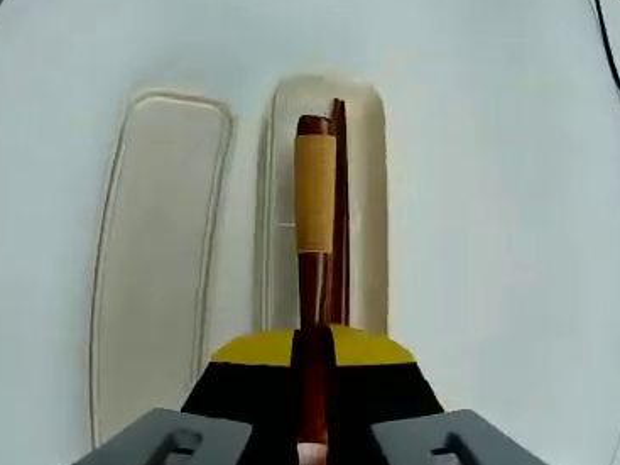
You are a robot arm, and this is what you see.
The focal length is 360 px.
Prompt: Can you tell how far the dark red-brown wooden utensil at column 318, row 188 is from the camera? Answer in millimetres.
Response: Close to 134 mm.

Prompt: Please compute the straight-line distance between the dark red-brown wooden utensil at column 318, row 188 and the wooden cutlery case at column 362, row 215. Answer in millimetres.
Response: 34 mm

Prompt: Estimate the camera's range to the point at column 38, row 181. Answer in millimetres.
Response: I'd estimate 135 mm.

Prompt: For the log: distance between the point at column 117, row 31 and the point at column 63, row 29? Answer in millimetres.
Response: It's about 37 mm.

Prompt: Judge whether the wooden cutlery case at column 362, row 215 lies more than 400 mm away from the camera.
Response: No

Prompt: Can you tell how far the point at column 423, row 212 is from the camera? Answer in millimetres.
Response: Estimated at 180 mm.

Prompt: Camera-to-point at column 75, row 112 range? Answer in millimetres.
Response: 142 mm or so.

Prompt: camera to the point at column 63, row 29 distance pls
Answer in millimetres.
Response: Estimated at 142 mm.

